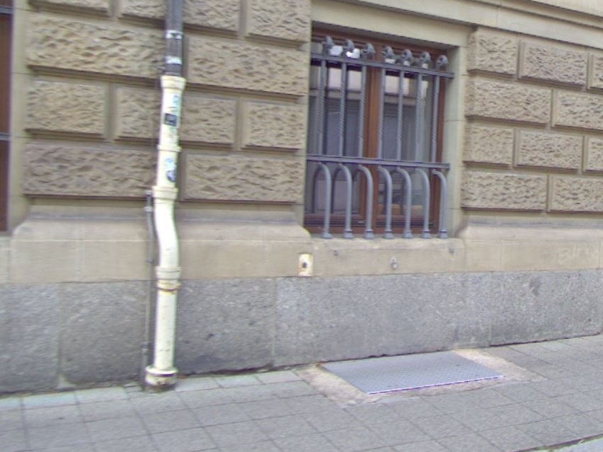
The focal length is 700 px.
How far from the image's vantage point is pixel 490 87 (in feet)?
19.6

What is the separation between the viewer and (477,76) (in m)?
5.97

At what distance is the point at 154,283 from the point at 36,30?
1717mm

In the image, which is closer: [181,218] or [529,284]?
[181,218]

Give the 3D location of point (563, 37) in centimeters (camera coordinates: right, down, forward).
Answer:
(252, -174, 644)

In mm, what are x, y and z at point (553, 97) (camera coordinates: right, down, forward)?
(2363, -1163, 6311)

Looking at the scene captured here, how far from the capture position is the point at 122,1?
4668 mm

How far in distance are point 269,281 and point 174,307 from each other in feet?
2.33

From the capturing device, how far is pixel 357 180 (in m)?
5.96

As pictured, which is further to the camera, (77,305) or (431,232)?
(431,232)

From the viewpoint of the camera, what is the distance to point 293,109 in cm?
526

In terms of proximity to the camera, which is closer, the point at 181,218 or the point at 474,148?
the point at 181,218

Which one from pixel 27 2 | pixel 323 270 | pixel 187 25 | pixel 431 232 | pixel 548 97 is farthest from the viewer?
pixel 548 97

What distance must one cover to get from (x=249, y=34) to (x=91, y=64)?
1121 millimetres

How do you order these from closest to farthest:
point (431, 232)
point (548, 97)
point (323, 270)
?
point (323, 270)
point (431, 232)
point (548, 97)

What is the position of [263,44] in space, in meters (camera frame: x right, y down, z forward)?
(-0.27, -1.28, 5.16)

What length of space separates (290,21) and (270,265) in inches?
68.9

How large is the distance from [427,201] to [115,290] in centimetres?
286

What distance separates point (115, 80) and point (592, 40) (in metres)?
4.50

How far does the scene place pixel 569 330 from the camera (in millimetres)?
6482

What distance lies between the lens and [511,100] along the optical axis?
610cm

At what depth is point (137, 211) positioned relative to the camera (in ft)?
15.9

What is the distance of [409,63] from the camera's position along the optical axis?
259 inches
